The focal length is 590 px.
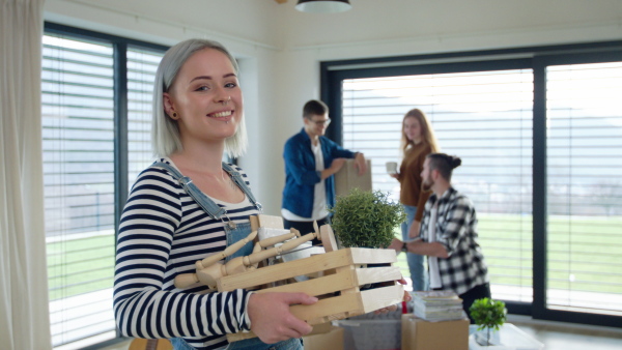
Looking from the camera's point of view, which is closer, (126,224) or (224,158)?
(126,224)

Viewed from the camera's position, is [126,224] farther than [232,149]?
No

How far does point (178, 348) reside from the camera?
3.62 ft

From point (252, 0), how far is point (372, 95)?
1348mm

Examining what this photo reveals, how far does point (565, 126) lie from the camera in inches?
181

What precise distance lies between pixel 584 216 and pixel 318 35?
8.82ft

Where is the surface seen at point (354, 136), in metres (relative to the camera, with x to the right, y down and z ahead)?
(0.40, -0.36, 5.46)

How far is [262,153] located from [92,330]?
212 centimetres

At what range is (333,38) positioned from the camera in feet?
17.2

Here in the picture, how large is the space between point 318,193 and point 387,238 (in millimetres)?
3581

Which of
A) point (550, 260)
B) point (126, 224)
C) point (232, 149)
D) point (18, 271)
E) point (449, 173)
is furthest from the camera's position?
point (550, 260)

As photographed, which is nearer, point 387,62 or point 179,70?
point 179,70

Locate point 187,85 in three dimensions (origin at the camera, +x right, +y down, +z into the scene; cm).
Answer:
(-22, -16, 104)

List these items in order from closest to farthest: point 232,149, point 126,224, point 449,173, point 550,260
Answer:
point 126,224 < point 232,149 < point 449,173 < point 550,260

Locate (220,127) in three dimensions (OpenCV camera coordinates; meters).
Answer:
(-0.16, -0.08, 1.06)

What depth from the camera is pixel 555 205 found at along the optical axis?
4.65 m

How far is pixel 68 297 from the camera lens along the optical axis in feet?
12.1

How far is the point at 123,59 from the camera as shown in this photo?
401 centimetres

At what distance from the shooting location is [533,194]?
4.69 metres

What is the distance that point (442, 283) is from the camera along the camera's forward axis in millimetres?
3414

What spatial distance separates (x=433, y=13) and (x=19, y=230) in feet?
11.5

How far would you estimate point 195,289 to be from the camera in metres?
1.01

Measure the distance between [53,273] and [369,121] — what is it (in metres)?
2.96
